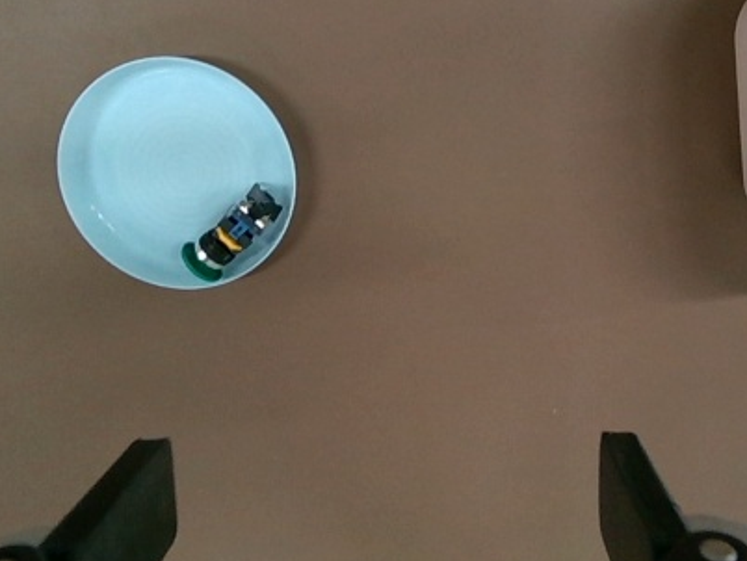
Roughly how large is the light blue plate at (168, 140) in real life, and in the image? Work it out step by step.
Actual span ≈ 18.4 cm
Edge pixels: (58, 173), (294, 173)
Span in the image = 294 − 58 = 236 px
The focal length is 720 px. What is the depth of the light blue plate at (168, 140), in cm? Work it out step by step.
Distance from the camera = focal length × actual span / span in the image = 720 × 18.4 / 236 = 56.1 cm
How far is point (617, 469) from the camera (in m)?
0.132
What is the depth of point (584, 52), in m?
0.540
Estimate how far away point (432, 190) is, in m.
0.570
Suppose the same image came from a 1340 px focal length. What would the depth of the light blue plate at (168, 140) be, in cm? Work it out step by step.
Distance from the camera = focal length × actual span / span in the image = 1340 × 18.4 / 236 = 104.5 cm
